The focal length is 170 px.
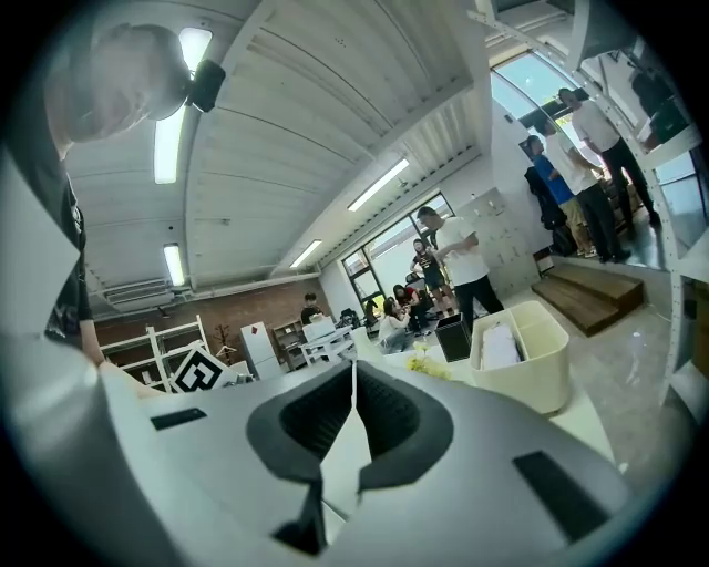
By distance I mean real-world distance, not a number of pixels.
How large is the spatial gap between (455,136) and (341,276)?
440.0cm

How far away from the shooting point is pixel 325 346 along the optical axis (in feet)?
7.00

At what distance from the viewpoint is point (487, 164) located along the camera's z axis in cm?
243.9

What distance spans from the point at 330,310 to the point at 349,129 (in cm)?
494.5

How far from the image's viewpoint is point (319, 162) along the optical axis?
1.93 meters

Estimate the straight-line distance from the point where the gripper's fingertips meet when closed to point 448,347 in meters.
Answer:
0.46

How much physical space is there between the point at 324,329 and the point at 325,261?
323.2 centimetres

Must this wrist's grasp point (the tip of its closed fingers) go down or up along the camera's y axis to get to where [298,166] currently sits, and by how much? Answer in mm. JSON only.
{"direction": "up", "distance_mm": 1517}

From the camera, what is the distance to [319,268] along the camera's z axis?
5468 mm

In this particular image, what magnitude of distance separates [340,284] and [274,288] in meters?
2.02

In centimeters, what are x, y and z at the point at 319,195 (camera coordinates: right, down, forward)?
(-56.5, -141.6, 259.7)

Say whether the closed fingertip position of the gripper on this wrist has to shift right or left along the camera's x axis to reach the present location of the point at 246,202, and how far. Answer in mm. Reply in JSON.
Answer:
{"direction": "left", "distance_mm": 1492}

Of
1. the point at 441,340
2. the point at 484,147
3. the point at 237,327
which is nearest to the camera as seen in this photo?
the point at 441,340

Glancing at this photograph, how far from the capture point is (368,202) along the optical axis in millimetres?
3430

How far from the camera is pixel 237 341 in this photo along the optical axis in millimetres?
3473

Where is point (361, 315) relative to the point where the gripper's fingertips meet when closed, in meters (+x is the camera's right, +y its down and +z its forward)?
(0.254, 0.996, 4.835)

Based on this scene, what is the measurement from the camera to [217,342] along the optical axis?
10.281 feet

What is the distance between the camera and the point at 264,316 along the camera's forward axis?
4.20 meters

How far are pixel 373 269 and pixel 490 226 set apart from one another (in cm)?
303.7

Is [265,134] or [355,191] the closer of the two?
[265,134]

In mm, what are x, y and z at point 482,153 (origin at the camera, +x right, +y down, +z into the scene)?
(2669, -2627, 2446)

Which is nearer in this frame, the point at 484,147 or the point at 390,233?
the point at 484,147

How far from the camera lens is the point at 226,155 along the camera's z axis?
123.5 centimetres

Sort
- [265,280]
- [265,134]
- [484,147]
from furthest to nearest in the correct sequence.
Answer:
[265,280] > [484,147] > [265,134]

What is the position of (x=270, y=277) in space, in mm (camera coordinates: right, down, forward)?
(-2356, -77, 4498)

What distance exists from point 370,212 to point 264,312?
12.657 ft

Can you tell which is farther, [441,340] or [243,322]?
[243,322]
